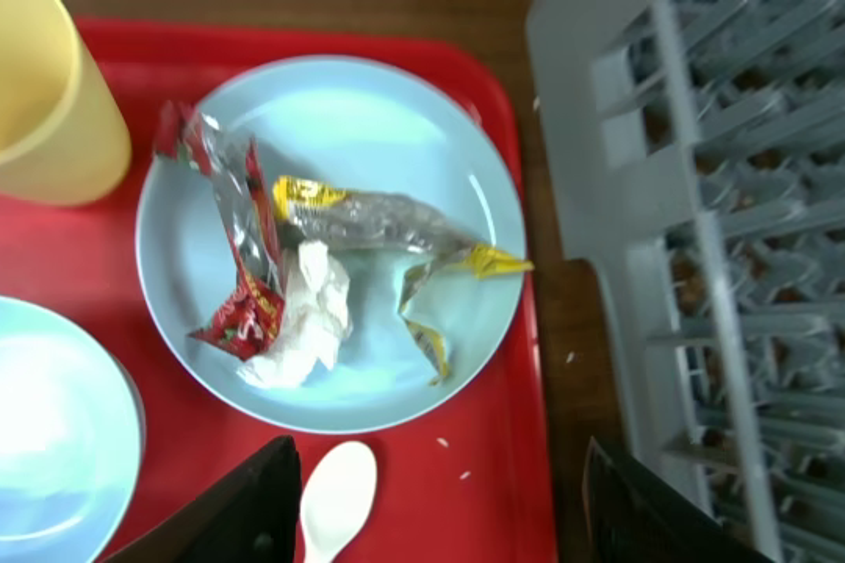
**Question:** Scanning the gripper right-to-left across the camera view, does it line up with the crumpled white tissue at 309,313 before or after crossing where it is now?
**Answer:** after

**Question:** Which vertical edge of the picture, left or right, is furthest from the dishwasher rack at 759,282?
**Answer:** left

